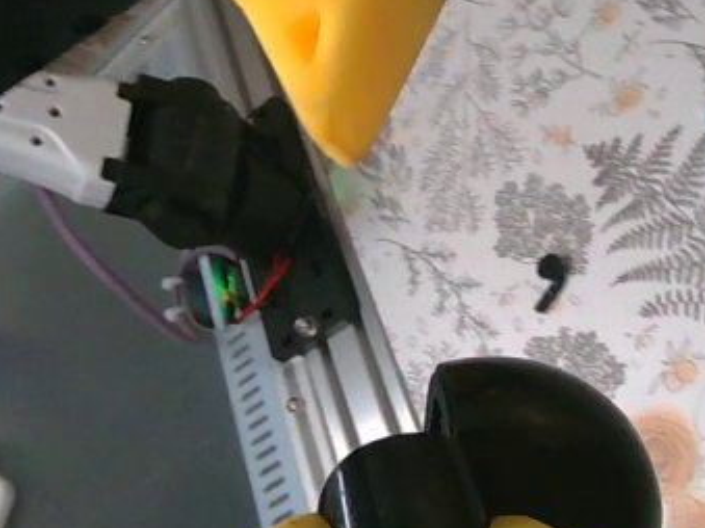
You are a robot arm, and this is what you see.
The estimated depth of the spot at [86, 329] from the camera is 27.4in.
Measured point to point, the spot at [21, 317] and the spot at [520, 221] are 19.9in apart.
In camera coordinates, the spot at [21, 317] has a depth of 30.1in.
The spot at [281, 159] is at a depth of 22.1in.
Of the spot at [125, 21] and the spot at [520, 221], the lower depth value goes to the spot at [520, 221].
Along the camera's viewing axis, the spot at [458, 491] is 3.4in out.
